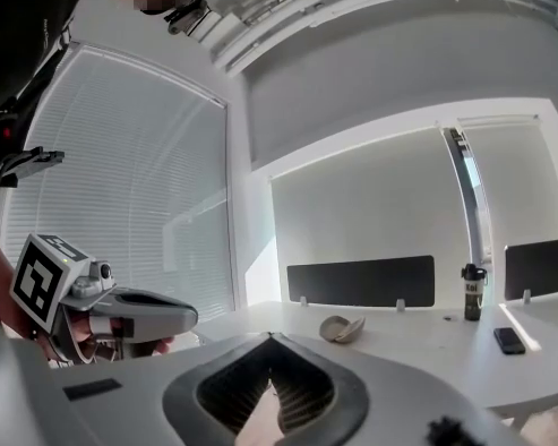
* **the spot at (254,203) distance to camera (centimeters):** 135.5
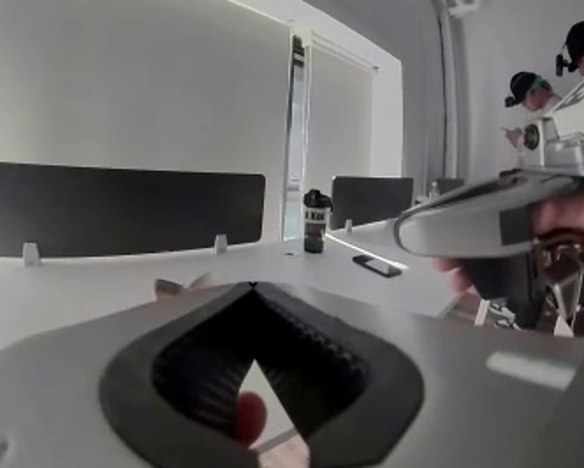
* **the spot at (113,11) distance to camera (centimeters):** 55.6
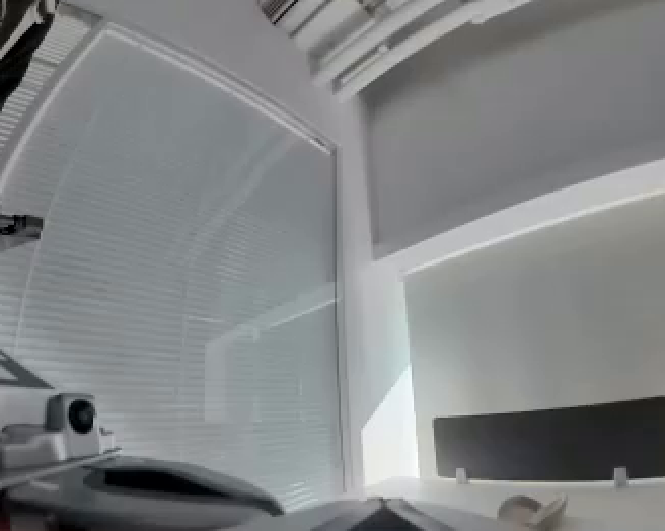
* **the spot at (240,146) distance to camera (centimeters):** 130.6
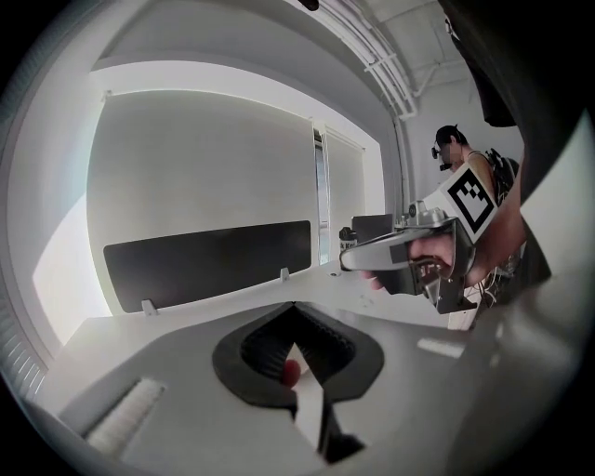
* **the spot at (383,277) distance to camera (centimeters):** 16.9
